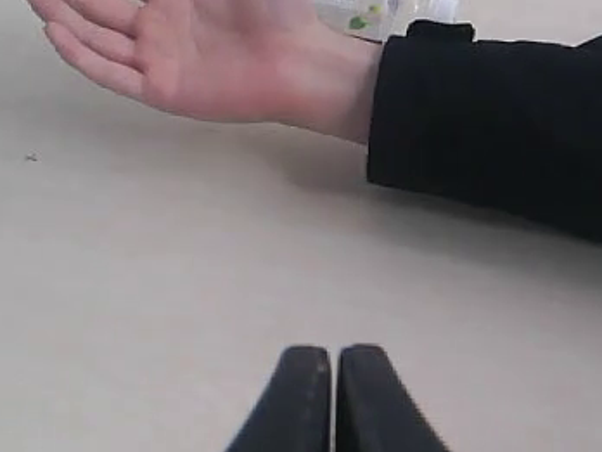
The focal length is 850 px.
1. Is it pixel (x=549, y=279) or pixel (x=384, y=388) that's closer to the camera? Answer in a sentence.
Of pixel (x=549, y=279) and pixel (x=384, y=388), the shallower in depth is pixel (x=384, y=388).
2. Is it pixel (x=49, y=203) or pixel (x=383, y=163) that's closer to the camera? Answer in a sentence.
Of pixel (x=49, y=203) and pixel (x=383, y=163), the shallower in depth is pixel (x=383, y=163).
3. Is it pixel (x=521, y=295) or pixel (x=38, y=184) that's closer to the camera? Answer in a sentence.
Of pixel (x=521, y=295) and pixel (x=38, y=184), the shallower in depth is pixel (x=521, y=295).
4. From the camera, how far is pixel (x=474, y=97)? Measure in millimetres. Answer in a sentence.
From the lens, pixel (x=474, y=97) is about 397 millimeters away.
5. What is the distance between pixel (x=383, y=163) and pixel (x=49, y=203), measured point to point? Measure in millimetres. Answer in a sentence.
From pixel (x=383, y=163) to pixel (x=49, y=203) it is 210 millimeters.
